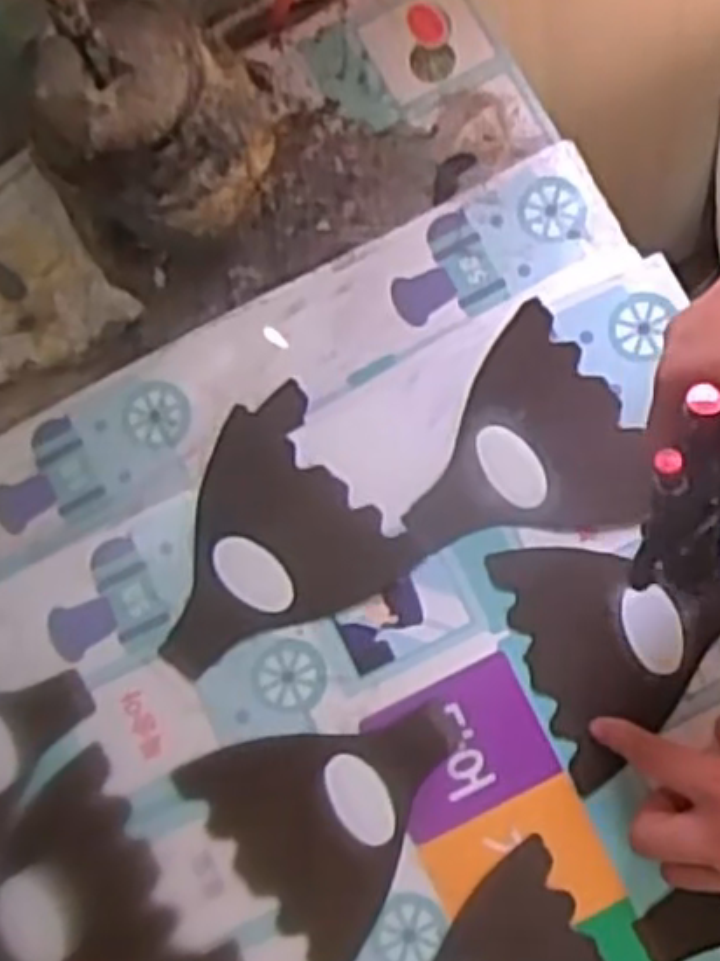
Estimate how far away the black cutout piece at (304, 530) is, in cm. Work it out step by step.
Edge pixels: (159, 655), (375, 508)
Actual size ≈ 13.7 cm
Size in the image = √((375 - 159)² + (655 - 508)²) = 261 px
Focal length ≈ 1130 px
Depth = focal length · actual size / size in the image = 1130 · 13.7 / 261 = 59.3 cm
